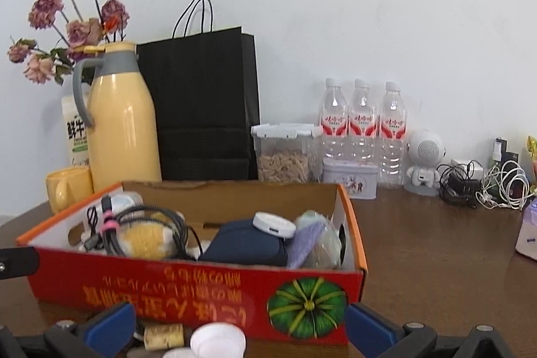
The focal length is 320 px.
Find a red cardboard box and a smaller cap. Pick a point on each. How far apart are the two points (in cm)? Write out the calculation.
Red cardboard box: pixel (275, 303), depth ≈ 23.2 cm
Smaller cap: pixel (275, 225), depth ≈ 28.8 cm
Offset across the image ≈ 5.8 cm
Depth offset = 28.8 - 23.2 = 5.6 cm
Distance = √(offset across the image² + depth offset²) = √(5.8² + 5.6²) = 8.1 cm
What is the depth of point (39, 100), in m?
0.834
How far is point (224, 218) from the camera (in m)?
0.467
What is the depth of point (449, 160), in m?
0.614
